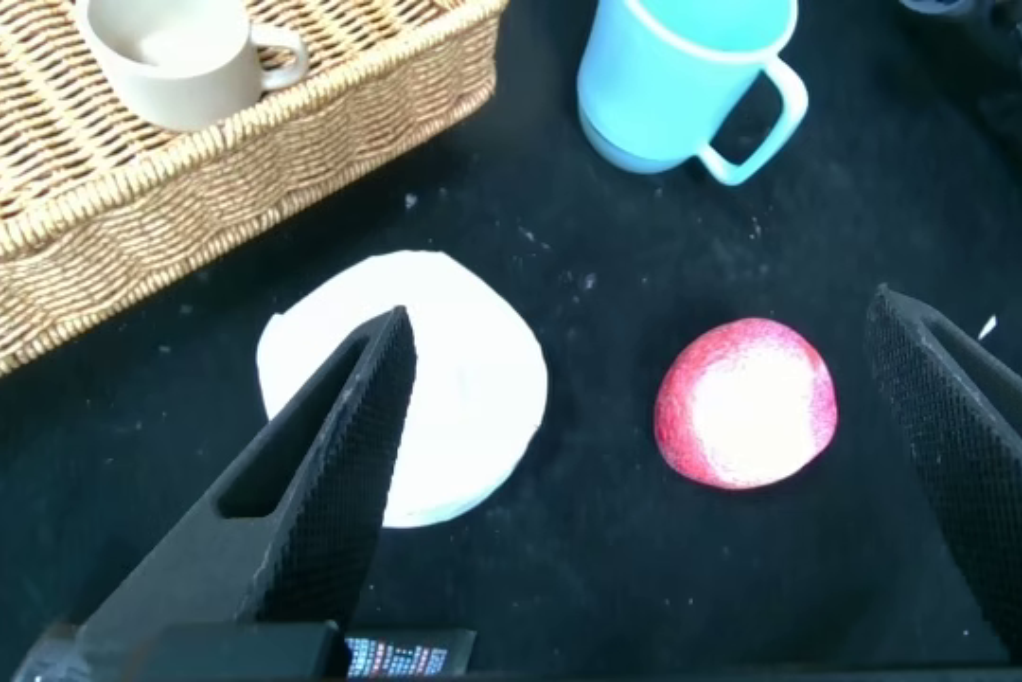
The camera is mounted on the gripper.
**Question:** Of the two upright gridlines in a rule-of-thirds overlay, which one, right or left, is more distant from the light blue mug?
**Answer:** Left

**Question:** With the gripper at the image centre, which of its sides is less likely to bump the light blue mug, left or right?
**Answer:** Left

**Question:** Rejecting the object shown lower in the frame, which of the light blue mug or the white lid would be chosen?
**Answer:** The light blue mug

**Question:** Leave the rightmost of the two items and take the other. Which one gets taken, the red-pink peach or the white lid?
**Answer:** The white lid

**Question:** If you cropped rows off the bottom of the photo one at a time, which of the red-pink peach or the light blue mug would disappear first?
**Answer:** The red-pink peach

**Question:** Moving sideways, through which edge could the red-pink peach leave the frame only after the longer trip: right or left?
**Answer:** Left

